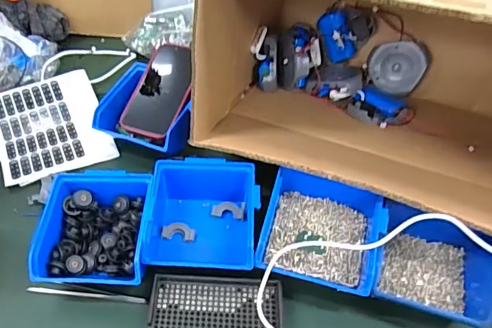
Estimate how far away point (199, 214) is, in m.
0.49
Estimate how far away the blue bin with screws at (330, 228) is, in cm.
50.2
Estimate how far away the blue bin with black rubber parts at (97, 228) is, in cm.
52.0
